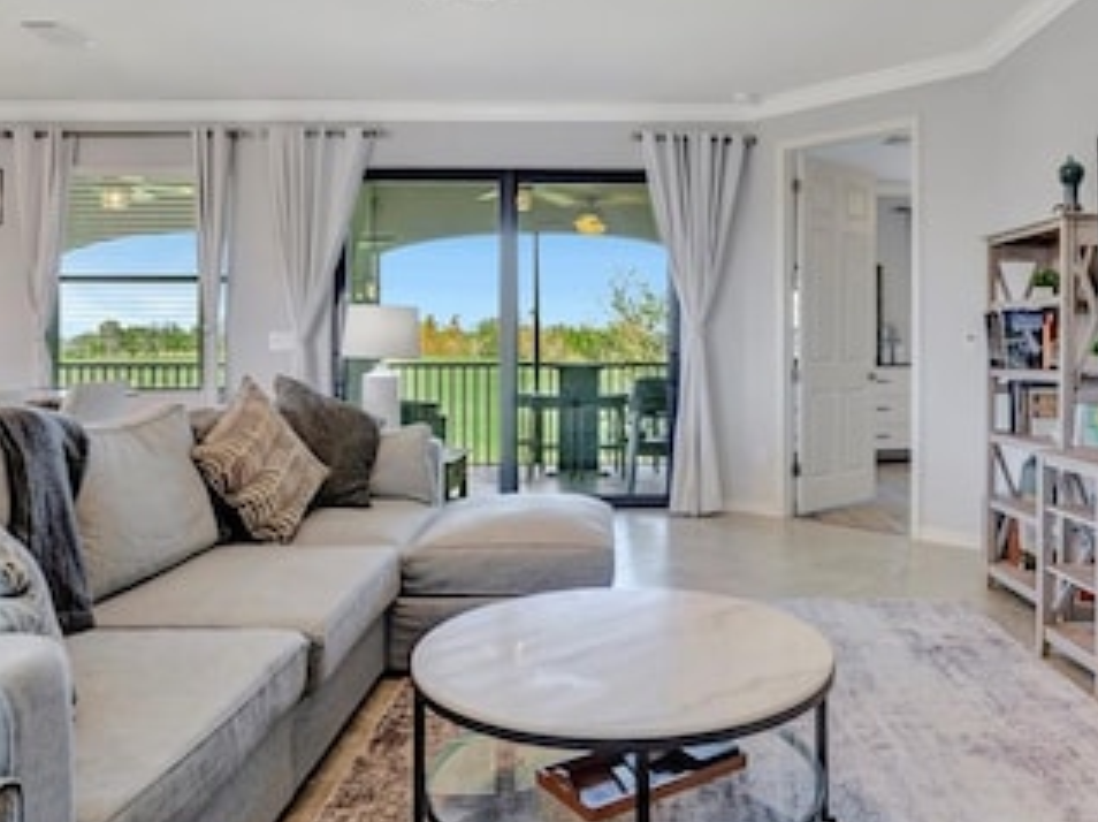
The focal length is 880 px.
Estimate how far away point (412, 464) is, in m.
3.715
